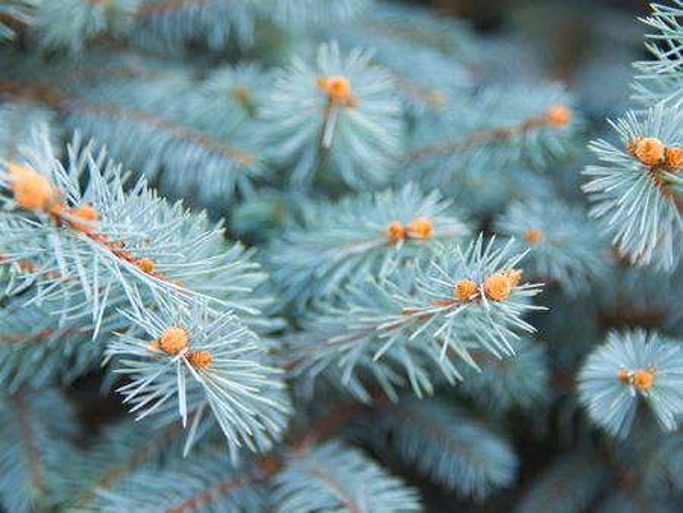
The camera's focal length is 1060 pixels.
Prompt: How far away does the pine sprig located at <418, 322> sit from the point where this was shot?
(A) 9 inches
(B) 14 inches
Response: B

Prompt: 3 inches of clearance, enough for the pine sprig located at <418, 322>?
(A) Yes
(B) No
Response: A

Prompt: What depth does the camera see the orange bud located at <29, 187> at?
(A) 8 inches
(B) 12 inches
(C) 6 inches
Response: B

